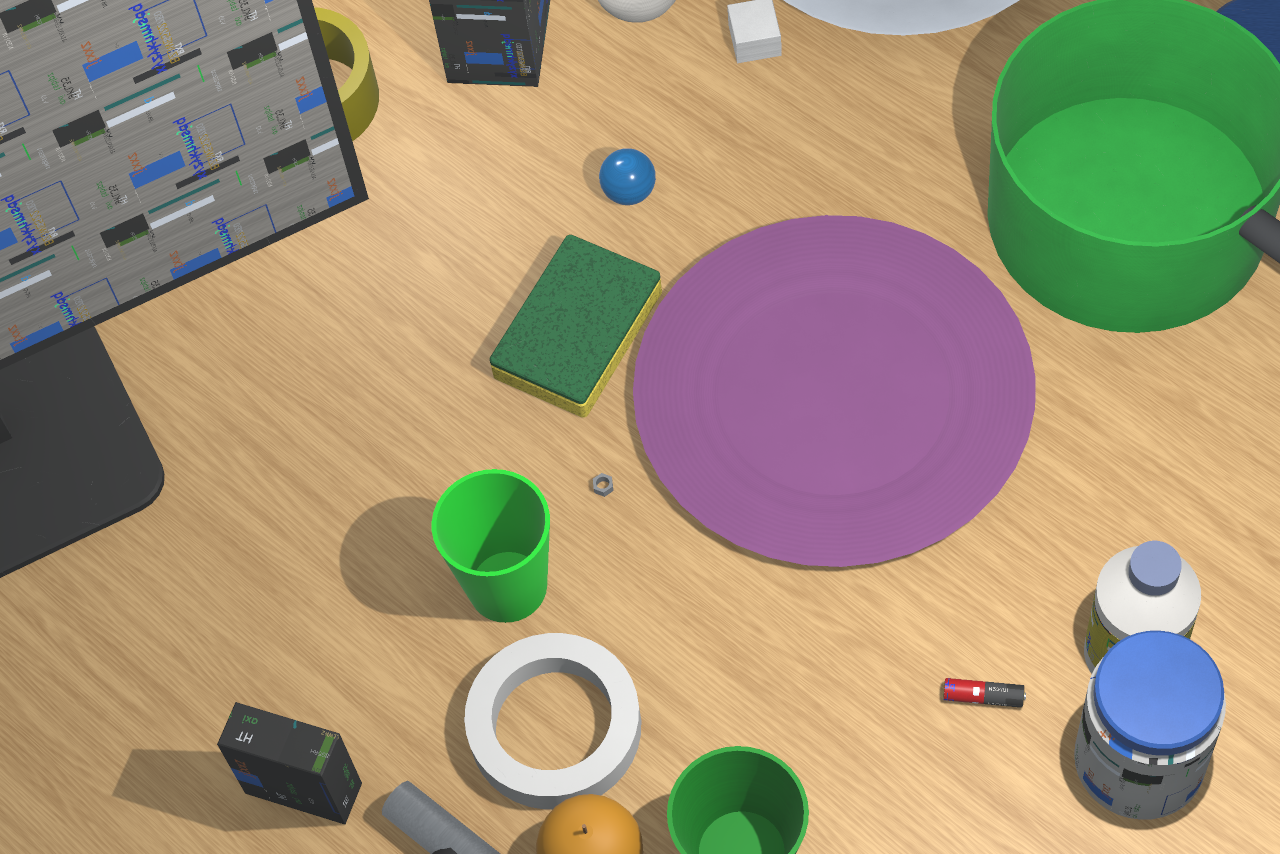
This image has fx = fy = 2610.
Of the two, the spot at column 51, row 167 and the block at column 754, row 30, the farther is the block at column 754, row 30.
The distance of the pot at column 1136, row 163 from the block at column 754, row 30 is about 29 cm.
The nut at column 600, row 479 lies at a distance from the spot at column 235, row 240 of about 29 cm.
